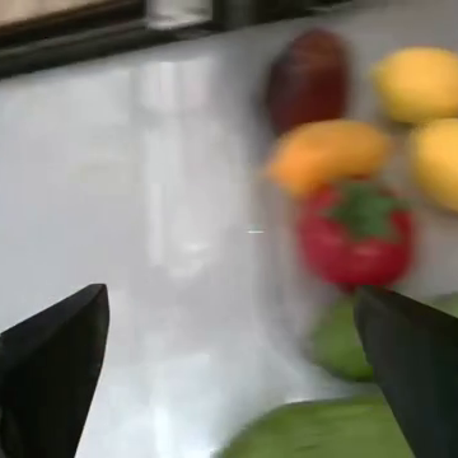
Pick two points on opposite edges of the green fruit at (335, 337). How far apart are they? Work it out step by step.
Actual span ≈ 3.4 cm
Endpoints: (329, 310), (346, 378)
Span in the image = sqrt((346 - 329)^2 + (378 - 310)^2) = 70 px
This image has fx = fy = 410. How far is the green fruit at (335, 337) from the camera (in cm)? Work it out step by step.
Distance from the camera = focal length * actual span / span in the image = 410 * 3.4 / 70 = 19.9 cm
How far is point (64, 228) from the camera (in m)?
0.318
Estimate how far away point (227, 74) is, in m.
0.353
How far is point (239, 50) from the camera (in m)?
0.363
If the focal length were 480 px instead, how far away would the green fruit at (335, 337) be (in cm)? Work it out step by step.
Distance from the camera = focal length * actual span / span in the image = 480 * 3.4 / 70 = 23.3 cm
